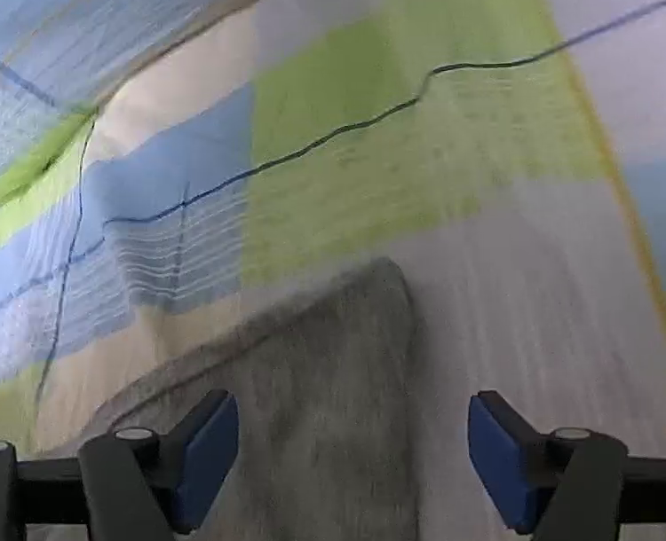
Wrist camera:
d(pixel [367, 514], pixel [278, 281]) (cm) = 11.0
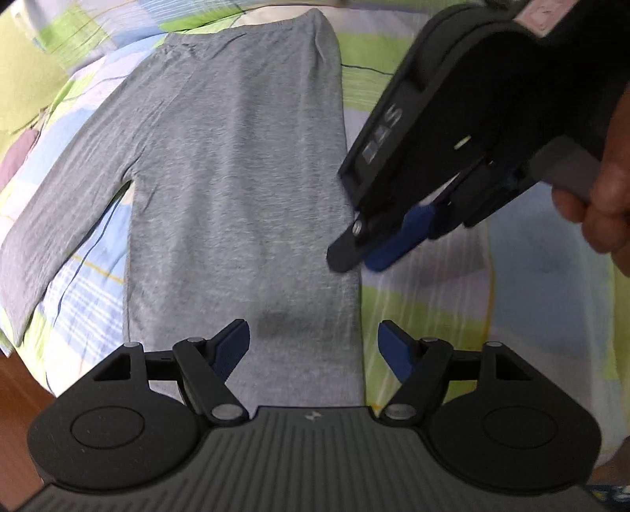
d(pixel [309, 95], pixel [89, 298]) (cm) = 25.3
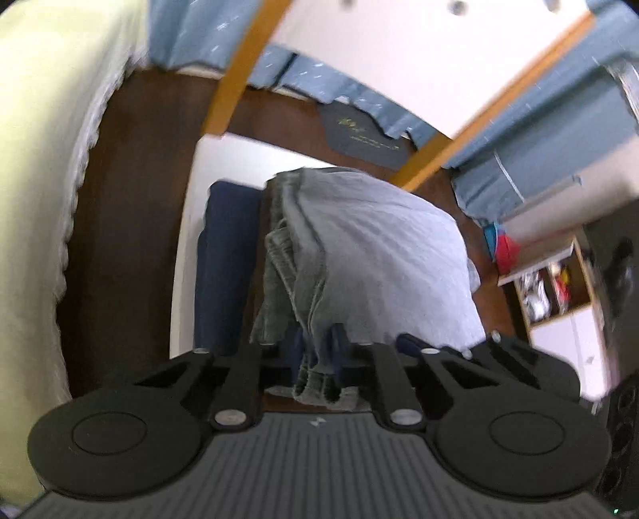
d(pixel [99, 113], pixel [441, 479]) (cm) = 72.7
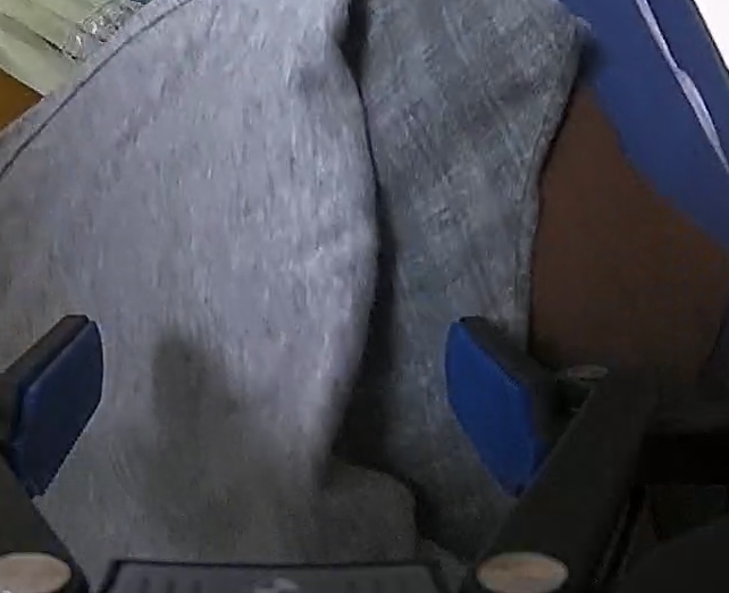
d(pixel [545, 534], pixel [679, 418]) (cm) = 3.2
